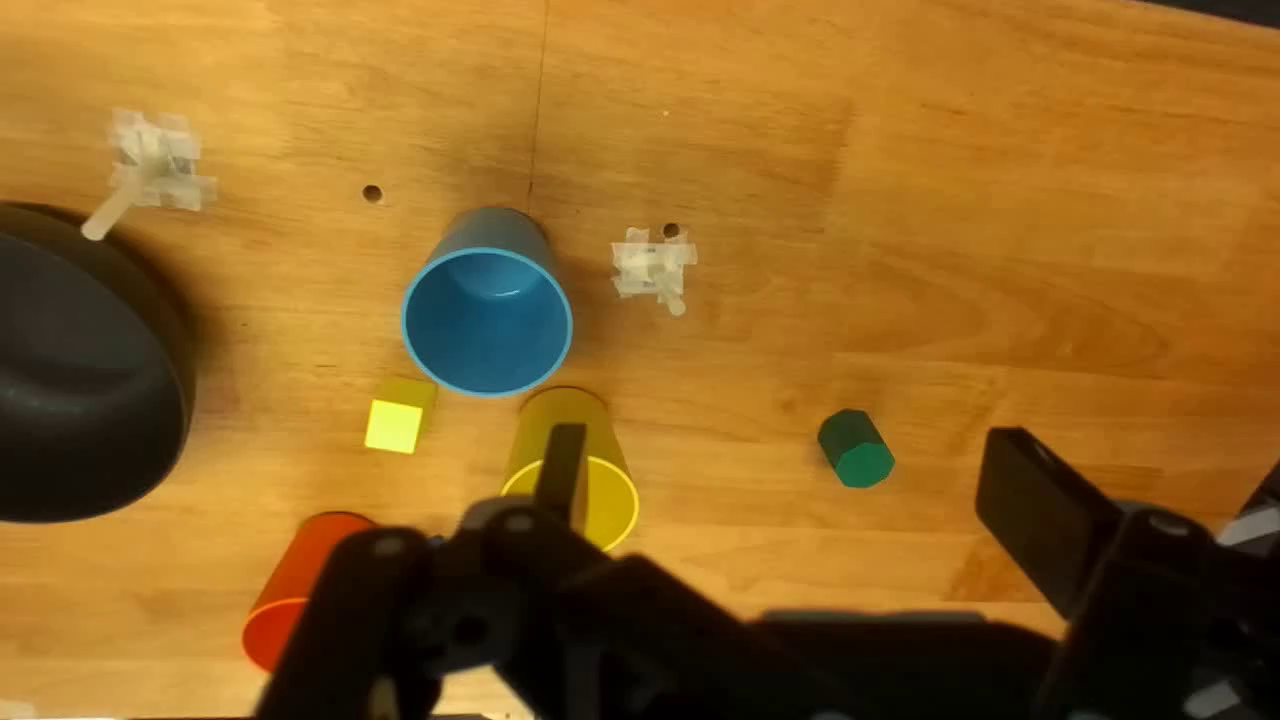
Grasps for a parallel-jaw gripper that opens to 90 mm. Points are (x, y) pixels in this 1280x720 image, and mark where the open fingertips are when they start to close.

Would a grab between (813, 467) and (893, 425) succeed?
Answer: Yes

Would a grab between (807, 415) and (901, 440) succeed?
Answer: Yes

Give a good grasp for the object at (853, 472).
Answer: [[810, 459], [887, 418]]

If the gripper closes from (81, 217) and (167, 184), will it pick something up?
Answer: Yes

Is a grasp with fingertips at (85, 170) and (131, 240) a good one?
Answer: Yes

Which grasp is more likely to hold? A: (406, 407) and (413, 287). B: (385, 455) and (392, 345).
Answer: B

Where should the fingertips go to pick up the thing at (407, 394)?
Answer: [[358, 397], [450, 414]]

